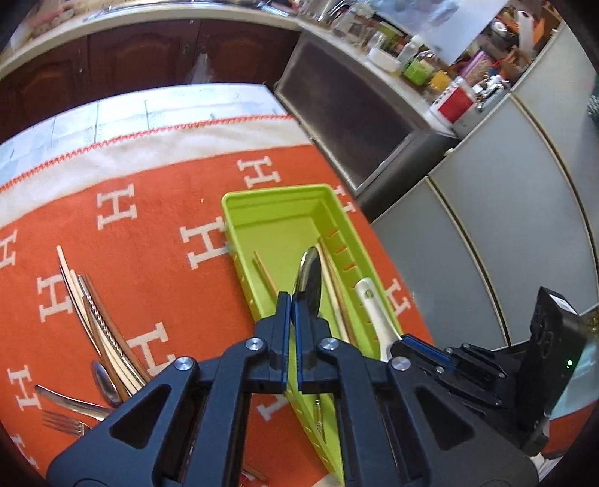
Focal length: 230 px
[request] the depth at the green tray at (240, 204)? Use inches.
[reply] 7.8 inches
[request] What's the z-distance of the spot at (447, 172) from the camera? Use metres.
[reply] 0.456 metres
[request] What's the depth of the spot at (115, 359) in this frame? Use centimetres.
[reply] 12.0 centimetres
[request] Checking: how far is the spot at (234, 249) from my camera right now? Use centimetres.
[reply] 17.3 centimetres
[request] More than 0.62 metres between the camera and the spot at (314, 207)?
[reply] no
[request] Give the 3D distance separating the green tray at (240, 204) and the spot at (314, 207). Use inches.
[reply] 3.6 inches
